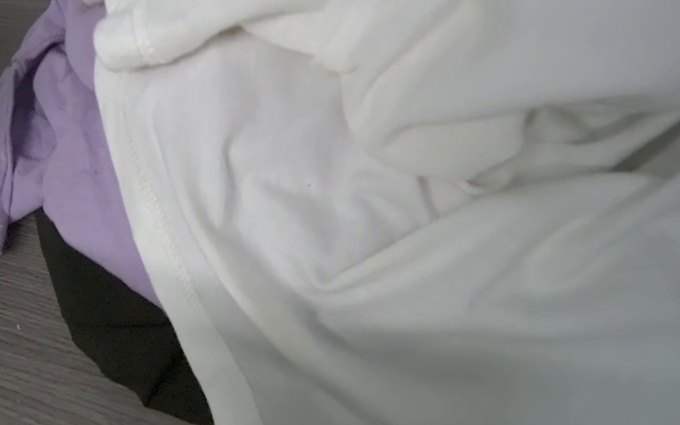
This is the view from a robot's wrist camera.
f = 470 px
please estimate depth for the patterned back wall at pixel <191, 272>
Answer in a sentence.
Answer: I can't spot any patterned back wall.
Where in the image do you see a black garment, and how far from the camera (in mm)?
Answer: <120, 337>, 171 millimeters
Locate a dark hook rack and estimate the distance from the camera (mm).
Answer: There isn't a dark hook rack in this view.
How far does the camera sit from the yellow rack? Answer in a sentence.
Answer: I can't spot any yellow rack.
What's the range from the camera to the spot at <548, 423>? Answer in a sentence.
Answer: The camera sees the spot at <548, 423> at a depth of 140 millimeters.
